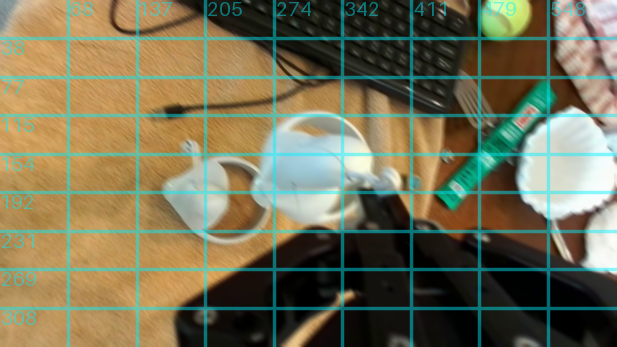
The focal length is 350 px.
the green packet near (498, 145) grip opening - 3.5 cm.
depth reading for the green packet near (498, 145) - 48.7 cm.
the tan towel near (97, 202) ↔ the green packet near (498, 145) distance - 49.5 cm.
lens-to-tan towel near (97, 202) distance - 35.5 cm.
